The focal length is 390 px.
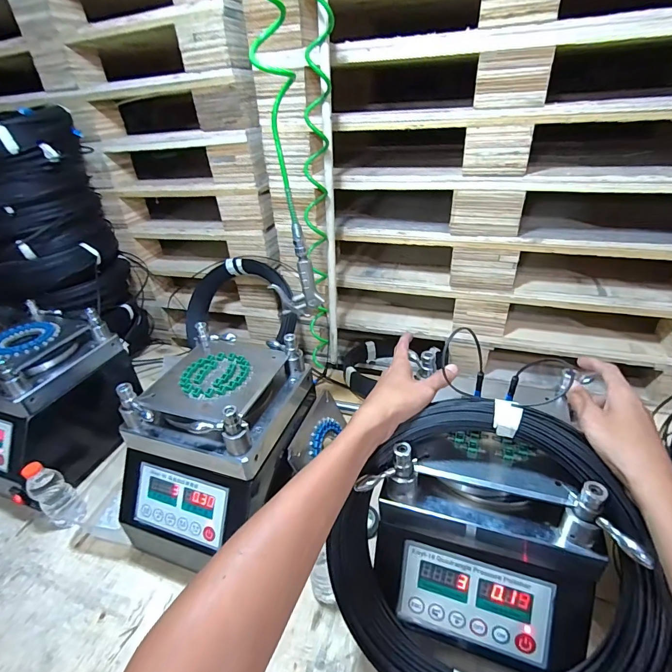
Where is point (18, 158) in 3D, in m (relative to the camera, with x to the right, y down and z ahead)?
(-0.721, -0.403, 0.876)

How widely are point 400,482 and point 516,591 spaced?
0.162m

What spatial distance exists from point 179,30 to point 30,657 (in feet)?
3.746

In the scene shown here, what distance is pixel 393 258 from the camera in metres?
1.123

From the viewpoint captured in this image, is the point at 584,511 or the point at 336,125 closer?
the point at 584,511

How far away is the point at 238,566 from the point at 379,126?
0.834m

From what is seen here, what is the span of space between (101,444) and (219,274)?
1.700 ft

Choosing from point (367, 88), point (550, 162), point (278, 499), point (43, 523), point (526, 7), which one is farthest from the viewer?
point (367, 88)

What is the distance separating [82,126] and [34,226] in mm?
307

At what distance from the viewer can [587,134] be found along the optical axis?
0.928 meters

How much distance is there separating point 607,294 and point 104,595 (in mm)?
1084

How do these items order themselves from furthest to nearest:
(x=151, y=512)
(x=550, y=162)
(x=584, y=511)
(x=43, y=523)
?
1. (x=550, y=162)
2. (x=43, y=523)
3. (x=151, y=512)
4. (x=584, y=511)

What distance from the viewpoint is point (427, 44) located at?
68.4 centimetres

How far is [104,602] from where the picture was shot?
0.588 m

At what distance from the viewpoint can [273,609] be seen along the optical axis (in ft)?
0.878

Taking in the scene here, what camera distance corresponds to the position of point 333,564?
0.418 m

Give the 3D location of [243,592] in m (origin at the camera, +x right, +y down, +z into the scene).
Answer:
(-0.062, 0.171, 0.257)

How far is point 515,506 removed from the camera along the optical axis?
0.420 meters

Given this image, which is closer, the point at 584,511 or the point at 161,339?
the point at 584,511

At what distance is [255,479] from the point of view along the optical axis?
0.518 m

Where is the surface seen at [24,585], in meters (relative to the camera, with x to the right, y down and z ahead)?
(-0.497, 0.399, 0.616)

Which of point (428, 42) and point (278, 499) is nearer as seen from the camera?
point (278, 499)

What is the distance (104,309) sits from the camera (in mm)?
1044
